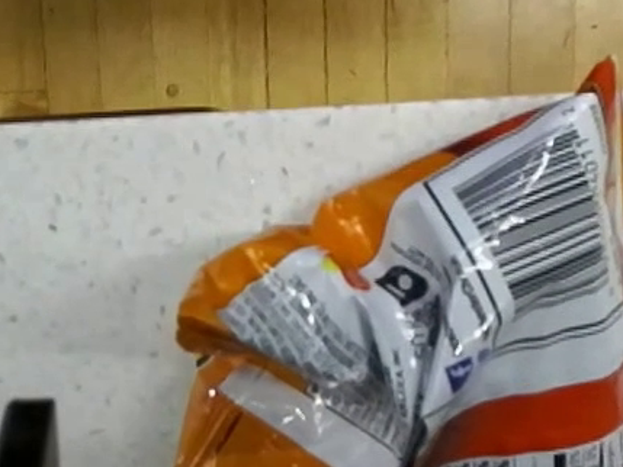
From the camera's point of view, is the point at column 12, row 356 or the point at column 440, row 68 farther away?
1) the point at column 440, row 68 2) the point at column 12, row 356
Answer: 1
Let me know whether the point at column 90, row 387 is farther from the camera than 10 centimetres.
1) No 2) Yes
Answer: 2
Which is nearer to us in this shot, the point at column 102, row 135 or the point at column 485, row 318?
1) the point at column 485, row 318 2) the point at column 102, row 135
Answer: 1
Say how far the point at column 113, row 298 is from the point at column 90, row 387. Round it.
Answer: 2 centimetres
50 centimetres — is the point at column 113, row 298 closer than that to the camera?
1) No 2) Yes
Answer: 2
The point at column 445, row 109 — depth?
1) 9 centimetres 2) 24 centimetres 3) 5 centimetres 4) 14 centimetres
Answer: 2
